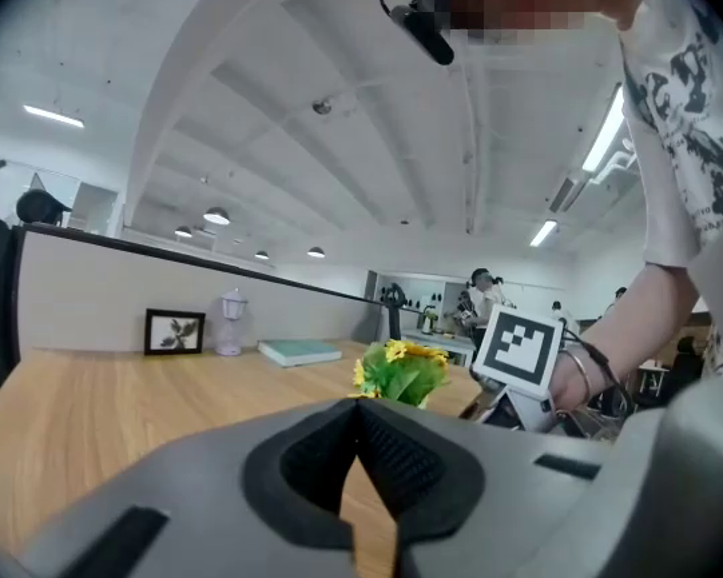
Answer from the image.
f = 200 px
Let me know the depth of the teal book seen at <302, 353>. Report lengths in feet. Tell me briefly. Looks like 1.9 ft.
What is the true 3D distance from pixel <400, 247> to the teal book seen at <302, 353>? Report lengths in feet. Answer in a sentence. They're about 18.6 ft apart.
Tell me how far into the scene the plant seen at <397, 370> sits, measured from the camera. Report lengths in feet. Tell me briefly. Approximately 0.8 ft.
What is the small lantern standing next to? The lantern is between the picture frame and the teal book.
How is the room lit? Brightly, by ceiling lights
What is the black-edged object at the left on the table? It is a picture frame with a plant image in it.
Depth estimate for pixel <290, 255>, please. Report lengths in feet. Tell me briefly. Looks like 21.1 ft.
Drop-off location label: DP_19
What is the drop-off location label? The drop-off location label is DP_19.
